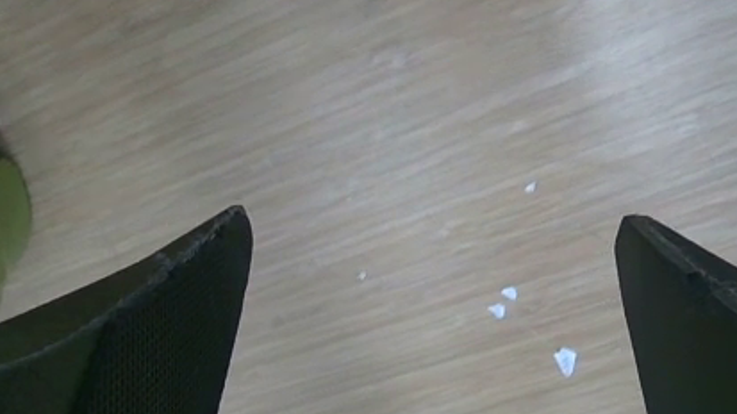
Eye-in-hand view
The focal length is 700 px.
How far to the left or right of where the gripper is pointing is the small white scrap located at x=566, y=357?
Roughly 53 millimeters to the right.
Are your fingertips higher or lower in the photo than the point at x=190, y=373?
The fingertips are higher in the photo.
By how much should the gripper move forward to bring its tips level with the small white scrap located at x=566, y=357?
About 42 millimeters.
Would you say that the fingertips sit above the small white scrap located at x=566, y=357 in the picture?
Yes.
